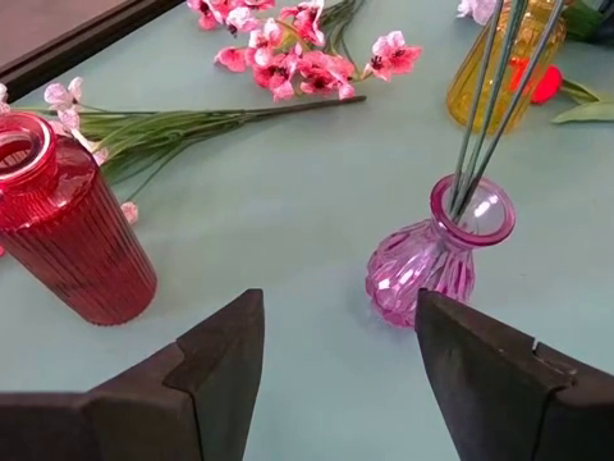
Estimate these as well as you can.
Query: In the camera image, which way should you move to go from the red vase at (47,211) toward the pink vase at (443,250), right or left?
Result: right
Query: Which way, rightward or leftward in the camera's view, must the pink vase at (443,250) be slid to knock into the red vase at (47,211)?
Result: leftward
